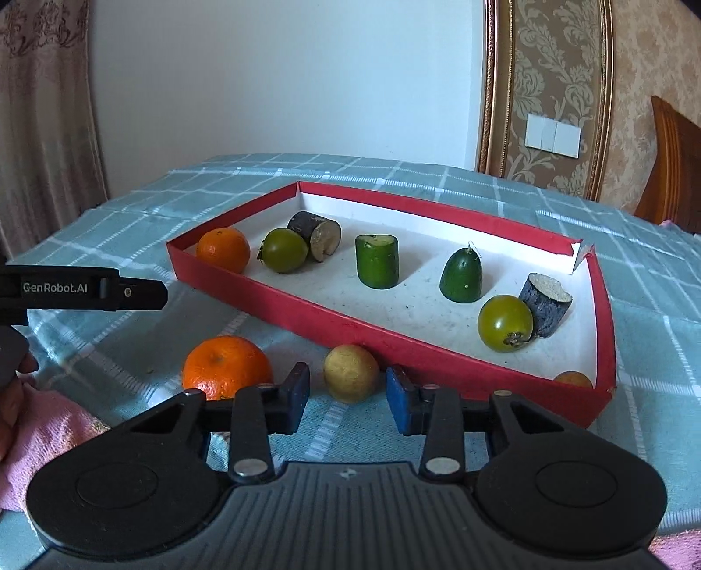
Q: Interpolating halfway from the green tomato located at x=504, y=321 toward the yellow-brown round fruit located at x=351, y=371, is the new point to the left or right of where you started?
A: left
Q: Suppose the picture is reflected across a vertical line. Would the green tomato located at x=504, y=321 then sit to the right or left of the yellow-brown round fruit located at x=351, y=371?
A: left
